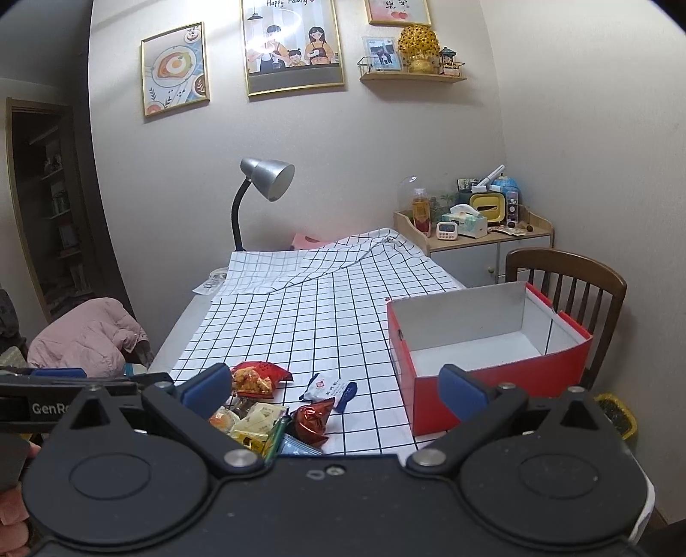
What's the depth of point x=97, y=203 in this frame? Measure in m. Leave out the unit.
2.066
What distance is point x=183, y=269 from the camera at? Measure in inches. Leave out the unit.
50.0
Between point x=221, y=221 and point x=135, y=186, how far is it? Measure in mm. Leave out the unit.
428
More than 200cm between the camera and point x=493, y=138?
no
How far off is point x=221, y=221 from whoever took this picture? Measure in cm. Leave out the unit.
122.4
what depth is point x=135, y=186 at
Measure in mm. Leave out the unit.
1103
